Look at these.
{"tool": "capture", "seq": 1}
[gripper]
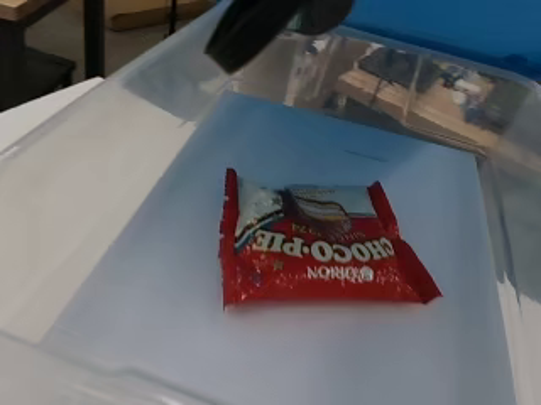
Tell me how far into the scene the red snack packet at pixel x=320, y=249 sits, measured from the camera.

~0.269 m

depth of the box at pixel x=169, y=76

~0.372 m

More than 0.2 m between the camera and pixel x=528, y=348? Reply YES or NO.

YES

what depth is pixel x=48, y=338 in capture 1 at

~0.225 m

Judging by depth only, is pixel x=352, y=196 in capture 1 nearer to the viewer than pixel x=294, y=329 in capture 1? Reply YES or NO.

NO

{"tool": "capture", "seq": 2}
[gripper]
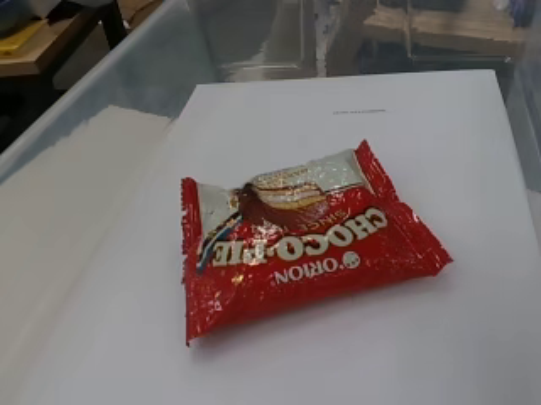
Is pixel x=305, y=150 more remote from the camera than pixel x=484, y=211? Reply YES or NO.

YES

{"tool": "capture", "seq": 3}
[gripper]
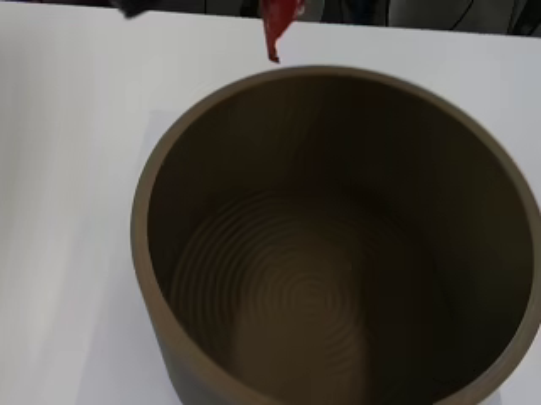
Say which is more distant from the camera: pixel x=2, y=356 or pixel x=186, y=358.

Pixel x=2, y=356

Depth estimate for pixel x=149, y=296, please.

~0.178 m

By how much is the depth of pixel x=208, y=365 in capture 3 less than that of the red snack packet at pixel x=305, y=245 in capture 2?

0.061 m

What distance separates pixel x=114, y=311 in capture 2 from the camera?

~0.241 m

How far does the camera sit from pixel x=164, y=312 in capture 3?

~0.174 m

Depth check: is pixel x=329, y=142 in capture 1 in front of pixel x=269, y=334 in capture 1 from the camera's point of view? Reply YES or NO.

NO

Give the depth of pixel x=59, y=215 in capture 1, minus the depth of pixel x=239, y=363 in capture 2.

0.065 m

